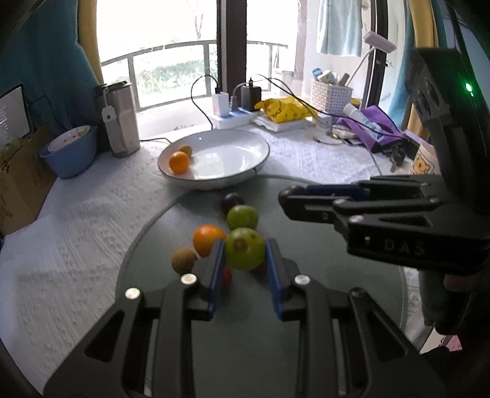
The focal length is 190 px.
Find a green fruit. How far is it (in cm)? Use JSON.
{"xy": [244, 245], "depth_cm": 11.4}
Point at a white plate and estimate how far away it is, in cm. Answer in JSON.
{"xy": [227, 158], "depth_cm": 31.3}
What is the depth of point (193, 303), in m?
0.069
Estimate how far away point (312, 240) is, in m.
0.192
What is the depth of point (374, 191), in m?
0.127
